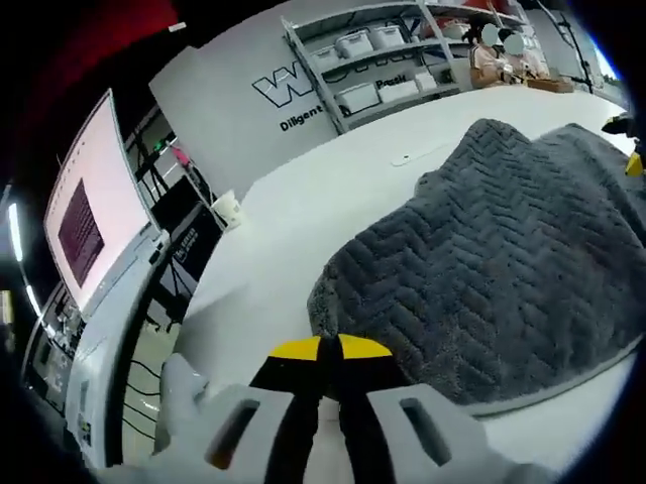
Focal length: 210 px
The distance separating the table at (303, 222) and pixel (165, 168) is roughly 12.0 feet.
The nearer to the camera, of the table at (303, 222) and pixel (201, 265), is the table at (303, 222).
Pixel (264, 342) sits 0.6 feet from the camera.
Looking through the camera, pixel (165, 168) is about 8.6 feet away.
